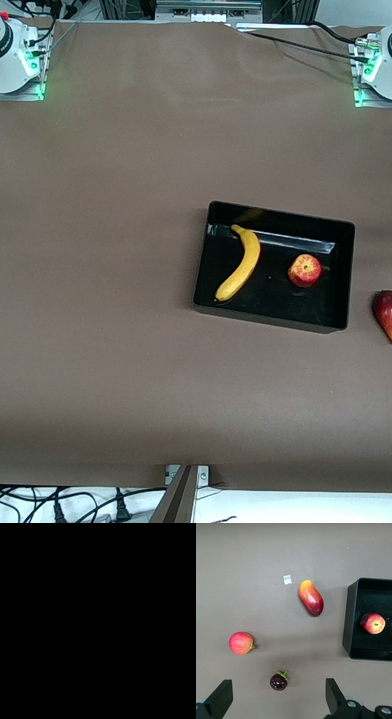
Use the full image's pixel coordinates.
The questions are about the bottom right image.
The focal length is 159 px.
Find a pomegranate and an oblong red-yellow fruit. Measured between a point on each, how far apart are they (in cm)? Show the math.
Pomegranate: at (241, 643), depth ≈ 50.7 cm
Oblong red-yellow fruit: at (311, 598), depth ≈ 49.5 cm
Offset in the image plane ≈ 26.4 cm
Depth offset = 50.7 - 49.5 = 1.2 cm
Straight-line distance = √(offset in the image plane² + depth offset²) = √(26.4² + 1.2²) = 26.4 cm
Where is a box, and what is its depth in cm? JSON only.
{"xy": [349, 625], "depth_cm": 48.7}
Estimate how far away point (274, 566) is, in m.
0.538
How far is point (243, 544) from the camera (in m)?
0.530
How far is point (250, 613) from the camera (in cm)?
56.1
